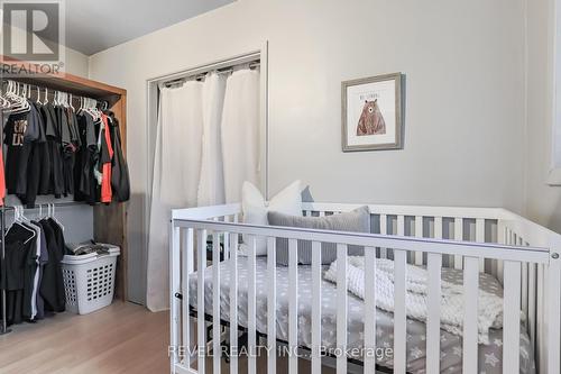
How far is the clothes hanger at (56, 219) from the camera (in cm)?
262.1
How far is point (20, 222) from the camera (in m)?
2.271
